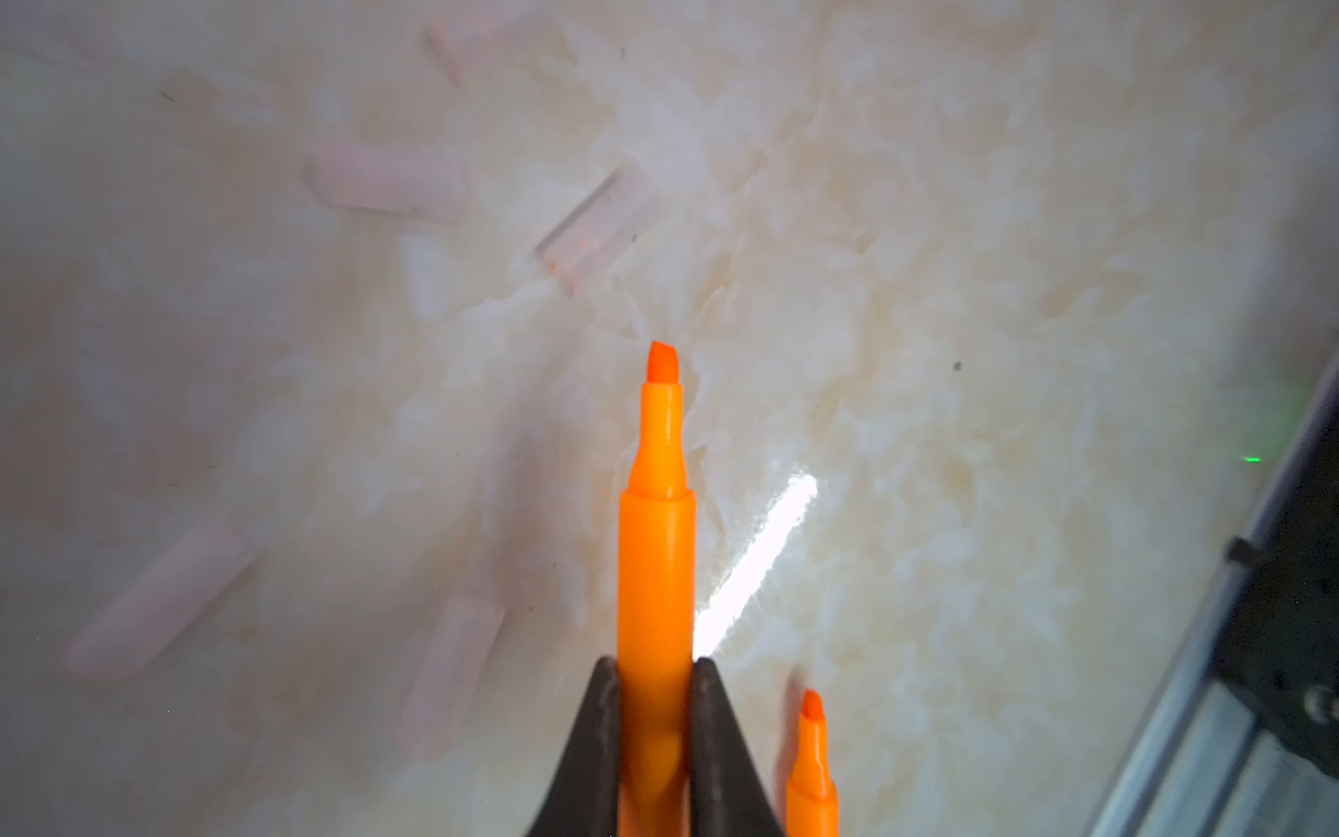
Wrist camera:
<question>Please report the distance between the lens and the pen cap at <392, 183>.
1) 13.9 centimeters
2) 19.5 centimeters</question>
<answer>1</answer>
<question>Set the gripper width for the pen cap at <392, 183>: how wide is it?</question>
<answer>1.9 centimeters</answer>
